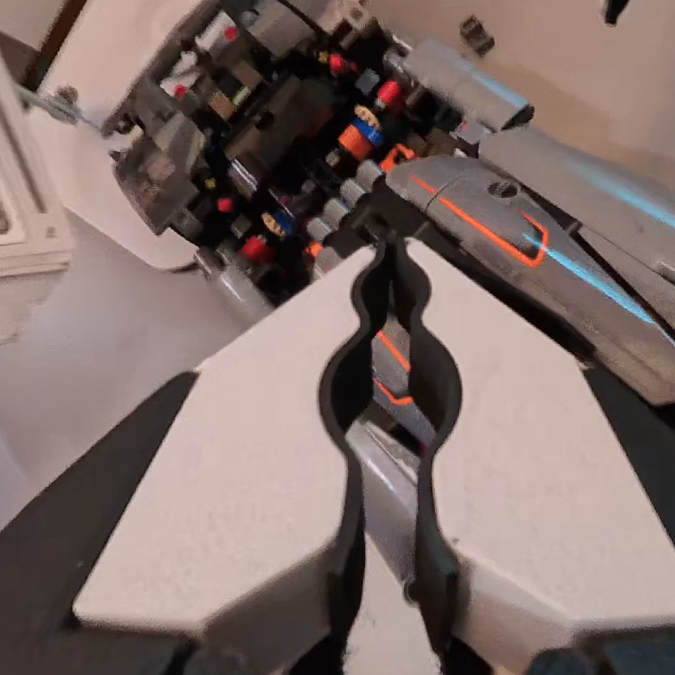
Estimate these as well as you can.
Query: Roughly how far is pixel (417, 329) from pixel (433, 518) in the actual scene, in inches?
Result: 1.5
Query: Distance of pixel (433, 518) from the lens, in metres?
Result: 0.073
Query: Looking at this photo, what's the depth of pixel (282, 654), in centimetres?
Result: 7.5
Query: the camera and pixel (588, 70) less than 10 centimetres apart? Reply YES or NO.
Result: NO
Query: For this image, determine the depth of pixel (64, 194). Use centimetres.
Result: 36.5
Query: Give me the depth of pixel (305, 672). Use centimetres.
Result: 24.6
